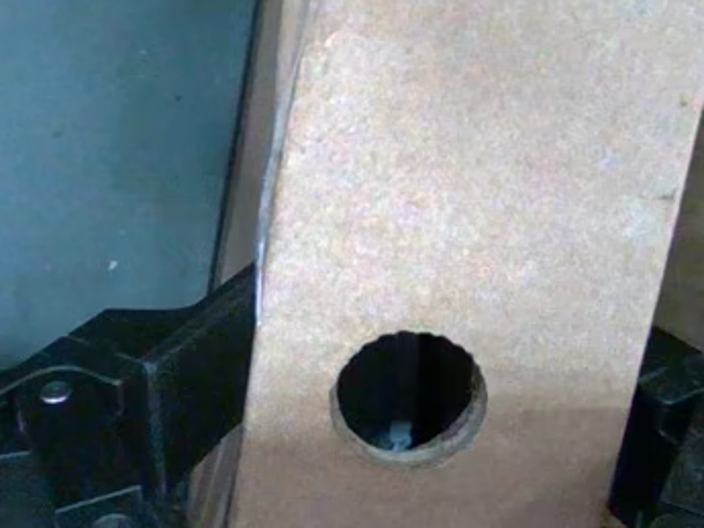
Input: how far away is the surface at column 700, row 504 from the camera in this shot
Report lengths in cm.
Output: 9.6
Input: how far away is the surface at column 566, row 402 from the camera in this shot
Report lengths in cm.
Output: 12.1
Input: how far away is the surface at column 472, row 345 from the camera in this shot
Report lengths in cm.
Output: 11.9
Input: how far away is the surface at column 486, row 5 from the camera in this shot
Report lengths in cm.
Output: 11.0
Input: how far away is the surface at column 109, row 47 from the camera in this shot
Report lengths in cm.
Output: 25.3
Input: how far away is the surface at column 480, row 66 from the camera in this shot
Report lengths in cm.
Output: 11.1
